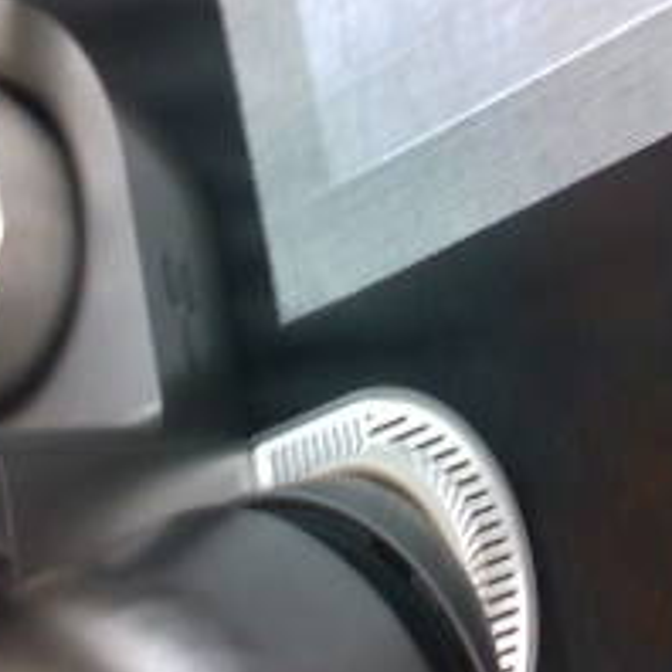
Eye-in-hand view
Q1. What's the depth to the spot at pixel column 351, row 341? A rough figure will do. Reply in plain English.
A1. The depth is 45cm.

Q2. Could you estimate how far the spot at pixel column 504, row 103 is from the camera? A rough figure will do. Reply in plain English.
A2. Roughly 45cm.

Q3. Report the depth value at the spot at pixel column 656, row 300. A rough figure will do. Reply in plain English.
A3. The spot at pixel column 656, row 300 sits about 43cm away.

